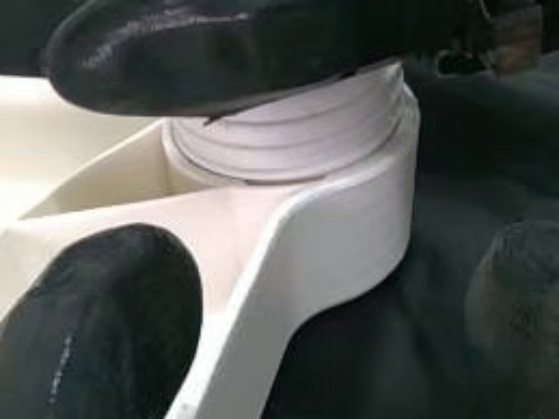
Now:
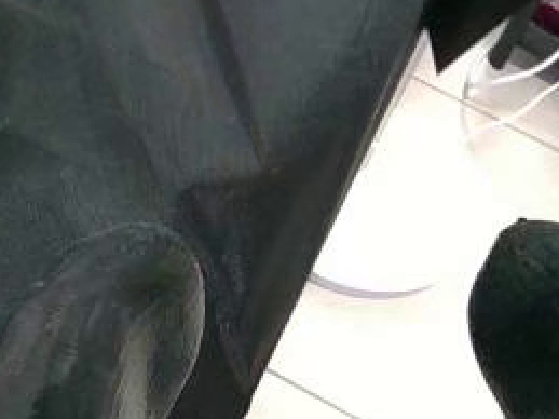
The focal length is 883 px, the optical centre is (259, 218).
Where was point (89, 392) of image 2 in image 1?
on the gripper
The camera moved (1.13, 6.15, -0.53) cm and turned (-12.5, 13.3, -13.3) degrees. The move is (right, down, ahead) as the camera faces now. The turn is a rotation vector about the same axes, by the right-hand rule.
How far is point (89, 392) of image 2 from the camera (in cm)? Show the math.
Match in image 1: it moves with the camera, so can't triangulate
Estimated depth ≈ 6.8 cm
